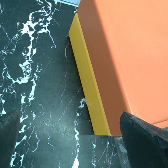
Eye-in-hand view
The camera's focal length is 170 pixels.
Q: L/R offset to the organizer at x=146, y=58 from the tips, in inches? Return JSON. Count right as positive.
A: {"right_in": 4.3}
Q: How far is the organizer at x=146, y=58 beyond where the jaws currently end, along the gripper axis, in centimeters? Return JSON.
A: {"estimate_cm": 10.9}
